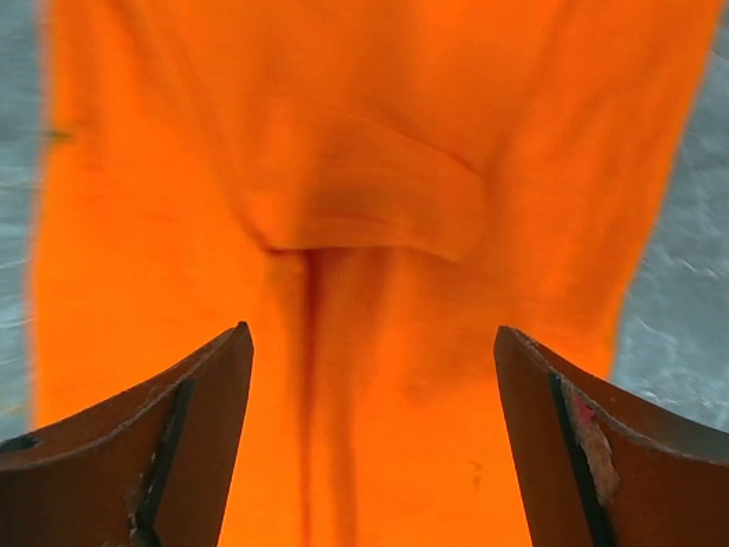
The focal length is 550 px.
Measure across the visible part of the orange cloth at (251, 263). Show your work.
Real size ≈ 20.5 cm
Opposite edges: (35, 263), (636, 263)
Apparent size = 636 - 35 = 601 px
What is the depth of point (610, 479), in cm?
7.7
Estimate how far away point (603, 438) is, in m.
0.080
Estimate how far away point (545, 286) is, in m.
0.186
